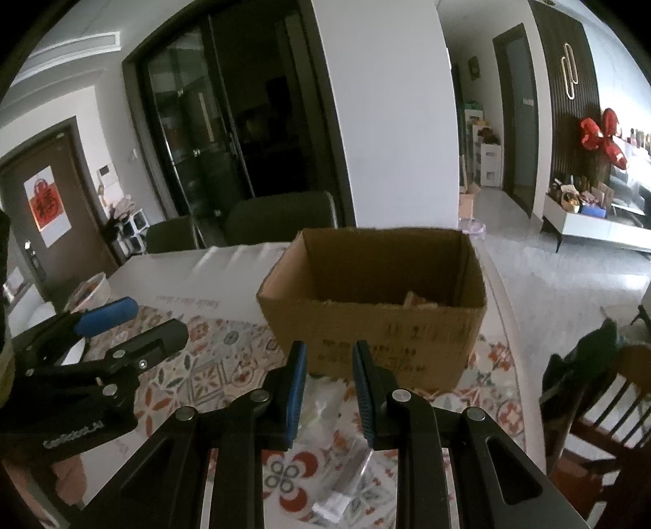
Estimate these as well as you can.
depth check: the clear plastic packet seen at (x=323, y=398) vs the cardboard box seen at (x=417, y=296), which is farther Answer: the cardboard box
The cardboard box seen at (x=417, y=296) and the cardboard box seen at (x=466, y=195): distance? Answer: 154.8 centimetres
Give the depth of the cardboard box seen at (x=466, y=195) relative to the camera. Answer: 150.6 centimetres
